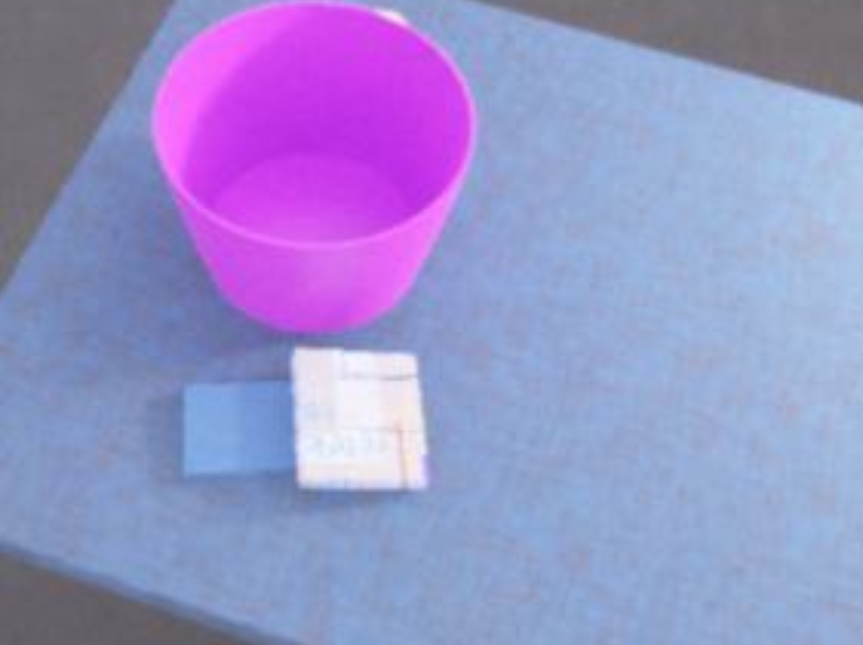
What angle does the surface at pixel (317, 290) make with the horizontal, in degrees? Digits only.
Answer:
81
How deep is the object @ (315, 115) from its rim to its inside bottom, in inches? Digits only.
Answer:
5
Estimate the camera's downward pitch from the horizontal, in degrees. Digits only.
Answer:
58
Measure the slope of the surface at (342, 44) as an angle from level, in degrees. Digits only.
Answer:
82
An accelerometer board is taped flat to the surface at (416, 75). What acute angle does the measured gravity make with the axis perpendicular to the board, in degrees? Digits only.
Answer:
82
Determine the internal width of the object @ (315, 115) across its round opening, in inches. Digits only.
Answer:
8
